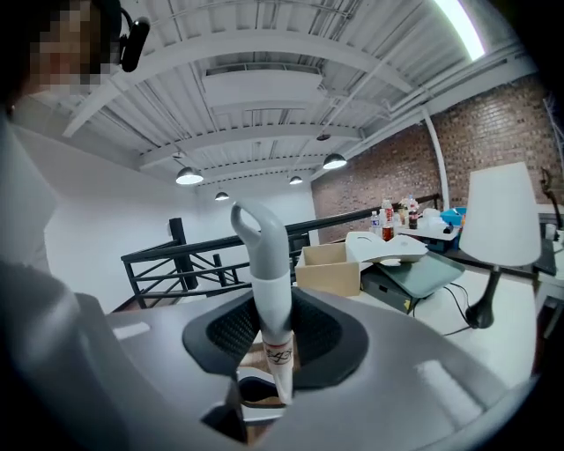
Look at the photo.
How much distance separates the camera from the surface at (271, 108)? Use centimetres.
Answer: The surface at (271, 108) lies at roughly 165.2 cm from the camera.
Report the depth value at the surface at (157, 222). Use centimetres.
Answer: The z-distance from the camera to the surface at (157, 222) is 273.3 cm.
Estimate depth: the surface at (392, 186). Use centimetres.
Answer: The distance from the camera to the surface at (392, 186) is 250.1 cm.
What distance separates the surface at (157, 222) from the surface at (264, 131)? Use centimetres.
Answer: From the surface at (157, 222) to the surface at (264, 131) it is 342.8 cm.
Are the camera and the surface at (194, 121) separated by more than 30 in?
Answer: Yes
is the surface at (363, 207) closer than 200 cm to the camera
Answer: No
